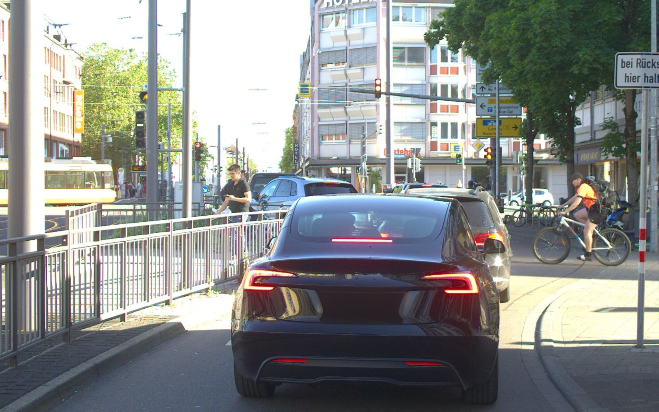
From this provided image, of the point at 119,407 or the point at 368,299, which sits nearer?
the point at 368,299

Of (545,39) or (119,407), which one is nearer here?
(119,407)

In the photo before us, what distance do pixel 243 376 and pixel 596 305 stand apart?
25.4ft

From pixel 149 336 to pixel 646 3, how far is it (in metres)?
22.9

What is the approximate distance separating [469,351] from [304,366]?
3.42 ft

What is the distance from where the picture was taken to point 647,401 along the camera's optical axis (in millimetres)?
8125

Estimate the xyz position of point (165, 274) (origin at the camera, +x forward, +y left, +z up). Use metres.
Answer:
(12.38, 1.71, -0.76)

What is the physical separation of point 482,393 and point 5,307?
3.39 m

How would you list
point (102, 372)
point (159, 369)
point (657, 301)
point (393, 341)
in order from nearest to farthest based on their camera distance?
1. point (393, 341)
2. point (102, 372)
3. point (159, 369)
4. point (657, 301)

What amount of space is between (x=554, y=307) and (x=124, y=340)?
20.1 feet

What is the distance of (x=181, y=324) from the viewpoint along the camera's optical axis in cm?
1147

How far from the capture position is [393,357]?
741cm

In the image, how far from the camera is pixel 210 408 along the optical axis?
26.0ft

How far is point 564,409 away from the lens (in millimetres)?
8169

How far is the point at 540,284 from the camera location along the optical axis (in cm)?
1744

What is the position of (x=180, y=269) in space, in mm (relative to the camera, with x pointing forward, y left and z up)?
(12852, 1608, -737)

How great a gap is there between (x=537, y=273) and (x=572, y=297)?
3.63 metres

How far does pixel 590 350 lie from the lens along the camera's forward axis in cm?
1081

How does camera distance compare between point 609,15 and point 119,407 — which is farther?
point 609,15

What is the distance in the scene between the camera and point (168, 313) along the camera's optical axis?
40.5 ft

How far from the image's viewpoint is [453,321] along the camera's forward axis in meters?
7.44

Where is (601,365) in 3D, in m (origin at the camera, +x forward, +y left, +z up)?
(9.90, -2.31, -1.37)

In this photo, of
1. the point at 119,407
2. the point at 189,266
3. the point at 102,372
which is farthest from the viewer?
the point at 189,266
